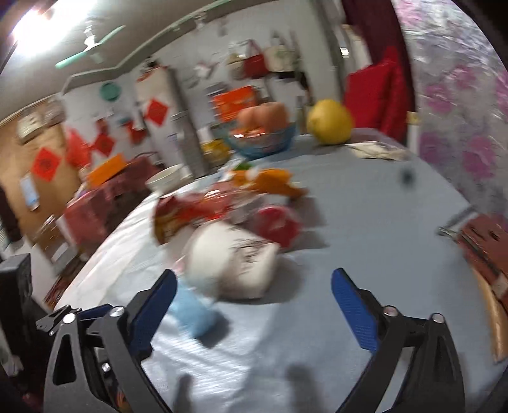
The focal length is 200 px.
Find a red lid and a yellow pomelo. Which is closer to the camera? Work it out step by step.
Red lid: at (279, 222), depth ≈ 18.8 cm
Yellow pomelo: at (330, 121), depth ≈ 43.0 cm
Compare the depths: 18.8 < 43.0
Closer: red lid
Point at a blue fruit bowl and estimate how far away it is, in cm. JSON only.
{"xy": [264, 140], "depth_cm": 47.3}
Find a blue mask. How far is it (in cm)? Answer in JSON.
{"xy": [194, 311], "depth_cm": 13.6}
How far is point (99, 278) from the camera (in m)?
0.261
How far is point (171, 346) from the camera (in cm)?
14.2
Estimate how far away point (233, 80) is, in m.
2.010
